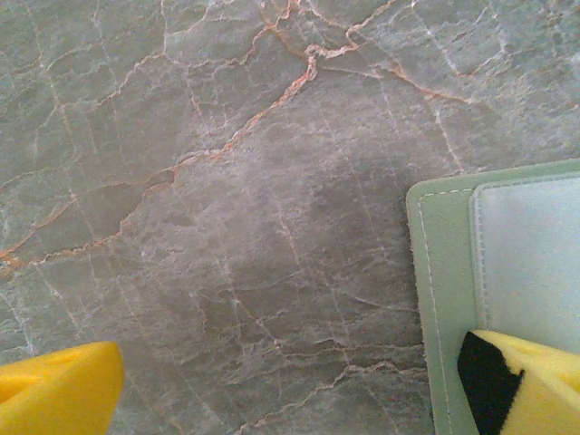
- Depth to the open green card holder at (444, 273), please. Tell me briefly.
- Roughly 9.6 centimeters from the viewpoint.
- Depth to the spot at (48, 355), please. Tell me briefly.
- Roughly 8.3 centimeters from the viewpoint.
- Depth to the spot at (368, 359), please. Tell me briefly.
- Roughly 10.2 centimeters from the viewpoint.
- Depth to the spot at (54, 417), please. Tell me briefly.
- Roughly 7.0 centimeters from the viewpoint.
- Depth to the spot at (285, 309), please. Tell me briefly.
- Roughly 10.6 centimeters from the viewpoint.
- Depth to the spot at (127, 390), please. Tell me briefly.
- Roughly 11.7 centimeters from the viewpoint.
